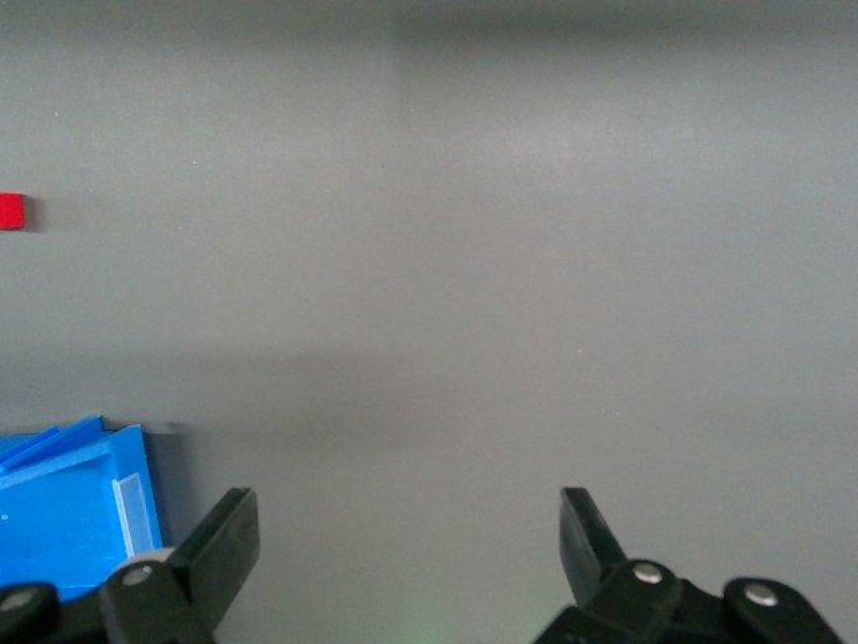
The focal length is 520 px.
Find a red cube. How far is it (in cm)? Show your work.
Location: (10, 200)
Endpoints: (12, 193), (12, 228)
Apparent size = 228 − 193 = 35 px
Actual size ≈ 3.6 cm
Distance from the camera = focal length × actual size / apparent size = 520 × 3.6 / 35 = 53.5 cm
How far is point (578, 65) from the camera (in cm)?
50.8
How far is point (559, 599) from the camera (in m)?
0.641
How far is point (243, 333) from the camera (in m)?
0.576
